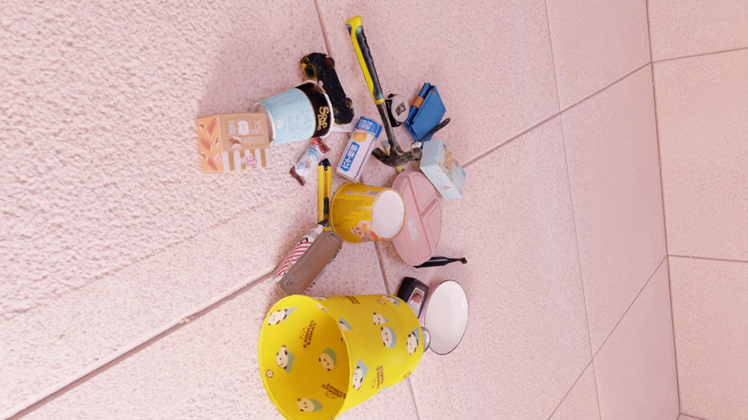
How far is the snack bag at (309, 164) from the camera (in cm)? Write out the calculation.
Endpoints: (323, 141), (295, 178)
Actual size ≈ 9.3 cm
Size in the image = √((323 - 295)² + (178 - 141)²) = 46 px
Focal length ≈ 540 px
Depth = focal length · actual size / size in the image = 540 · 9.3 / 46 = 109.2 cm
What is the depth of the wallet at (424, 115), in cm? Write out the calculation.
Endpoints: (438, 92), (411, 136)
Actual size ≈ 12.5 cm
Size in the image = √((438 - 411)² + (136 - 92)²) = 52 px
Depth = focal length · actual size / size in the image = 540 · 12.5 / 52 = 129.8 cm
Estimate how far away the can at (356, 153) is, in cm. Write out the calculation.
Endpoints: (372, 119), (345, 177)
Actual size ≈ 13.4 cm
Size in the image = √((372 - 345)² + (177 - 119)²) = 64 px
Depth = focal length · actual size / size in the image = 540 · 13.4 / 64 = 113.1 cm
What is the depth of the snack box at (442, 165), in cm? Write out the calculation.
Endpoints: (424, 142), (462, 197)
Actual size ≈ 16.6 cm
Size in the image = √((462 - 424)² + (197 - 142)²) = 67 px
Depth = focal length · actual size / size in the image = 540 · 16.6 / 67 = 133.8 cm
